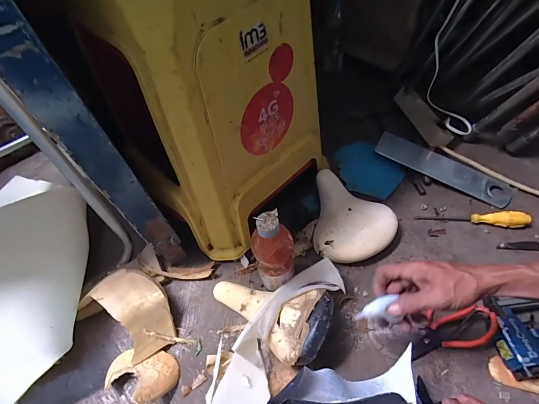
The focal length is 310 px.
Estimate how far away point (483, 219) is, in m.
0.64
